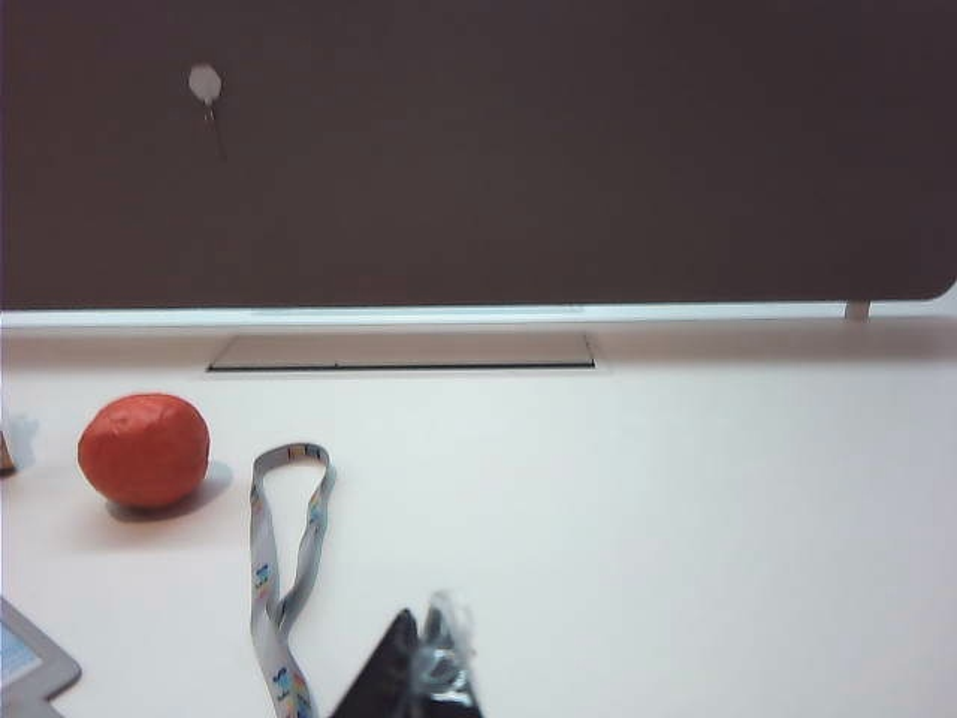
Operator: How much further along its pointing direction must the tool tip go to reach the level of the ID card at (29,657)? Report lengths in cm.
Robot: 13.1 cm
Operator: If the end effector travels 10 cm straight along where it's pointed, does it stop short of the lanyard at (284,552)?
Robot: yes
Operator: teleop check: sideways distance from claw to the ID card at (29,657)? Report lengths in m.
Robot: left: 0.208 m
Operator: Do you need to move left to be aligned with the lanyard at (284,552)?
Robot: yes
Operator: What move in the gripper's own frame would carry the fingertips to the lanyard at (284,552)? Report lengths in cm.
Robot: left: 11.1 cm / down: 21.7 cm / forward: 20.9 cm
